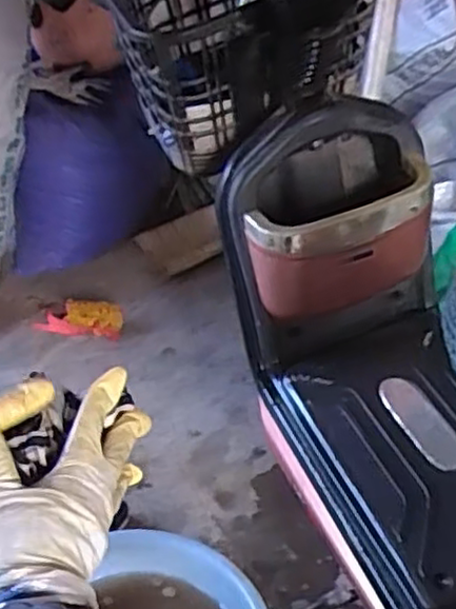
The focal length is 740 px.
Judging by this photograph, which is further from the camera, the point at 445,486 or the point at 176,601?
the point at 176,601

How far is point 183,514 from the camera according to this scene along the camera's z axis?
112.6 cm

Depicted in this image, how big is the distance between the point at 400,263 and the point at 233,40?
319mm

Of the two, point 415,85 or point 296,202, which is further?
point 415,85

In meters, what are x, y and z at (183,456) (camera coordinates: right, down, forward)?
(-0.075, 0.259, 1.222)

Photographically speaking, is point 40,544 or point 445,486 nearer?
point 40,544

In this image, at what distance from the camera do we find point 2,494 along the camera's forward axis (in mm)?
433

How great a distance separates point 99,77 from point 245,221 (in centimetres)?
84.3

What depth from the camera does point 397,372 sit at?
37.16 inches

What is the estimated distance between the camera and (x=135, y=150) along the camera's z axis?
1.659 metres

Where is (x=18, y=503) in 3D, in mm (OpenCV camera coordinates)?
(-128, 121, 428)

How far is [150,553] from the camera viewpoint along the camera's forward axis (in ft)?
3.135

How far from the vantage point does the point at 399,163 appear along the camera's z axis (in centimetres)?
95.4

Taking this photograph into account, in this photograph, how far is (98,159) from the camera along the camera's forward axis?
1680 millimetres

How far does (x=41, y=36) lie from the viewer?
1629mm

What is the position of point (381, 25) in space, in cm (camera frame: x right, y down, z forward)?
(31.3, -56.7, 167.5)

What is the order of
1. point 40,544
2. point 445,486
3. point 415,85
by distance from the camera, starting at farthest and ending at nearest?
point 415,85, point 445,486, point 40,544

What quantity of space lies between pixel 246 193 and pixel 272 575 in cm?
53.9

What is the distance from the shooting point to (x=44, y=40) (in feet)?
5.371

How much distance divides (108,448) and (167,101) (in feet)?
1.788

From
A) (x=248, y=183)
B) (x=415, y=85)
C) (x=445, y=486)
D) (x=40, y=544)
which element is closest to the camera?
(x=40, y=544)

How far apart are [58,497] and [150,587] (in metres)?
0.577

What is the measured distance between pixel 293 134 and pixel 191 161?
0.160 meters
